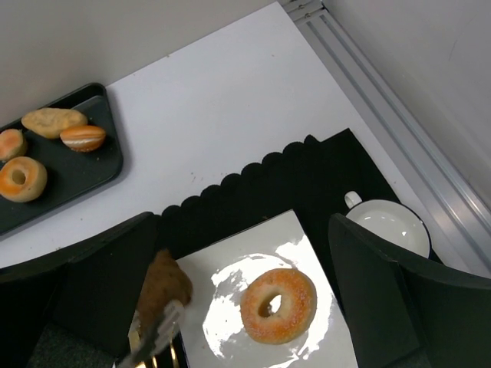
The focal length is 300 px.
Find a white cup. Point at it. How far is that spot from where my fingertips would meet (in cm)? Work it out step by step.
Where the fingertips would meet: at (240, 220), depth ≈ 14.9 cm
White cup: at (387, 218), depth ≈ 38.2 cm
Forward = object depth - fingertip depth = 38.2 - 14.9 = 23.3 cm
Right of the fingertips ≈ 17.8 cm
Down from the fingertips ≈ 2.8 cm
Straight-line distance = √(forward² + right² + down²) = √(23.3² + 17.8² + 2.8²) = 29.5 cm
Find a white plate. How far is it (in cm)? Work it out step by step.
Position in the image: (220, 270)
Opposite edges: (185, 346), (330, 286)
Size in pixels = √((330 - 185)² + (346 - 286)²) = 157 px
Physical size ≈ 21.0 cm
Depth = focal length · physical size / size in pixels = 300 · 21.0 / 157 = 40.1 cm
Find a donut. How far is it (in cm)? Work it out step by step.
Position in the image: (281, 326)
Opposite edges: (240, 306), (315, 306)
Size in pixels = 315 - 240 = 75 px
Physical size ≈ 9.4 cm
Depth = focal length · physical size / size in pixels = 300 · 9.4 / 75 = 37.6 cm
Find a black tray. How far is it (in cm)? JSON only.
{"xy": [75, 172], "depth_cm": 56.1}
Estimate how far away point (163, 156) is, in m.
0.536
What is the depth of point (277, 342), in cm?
35.9
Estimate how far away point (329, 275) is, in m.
0.396
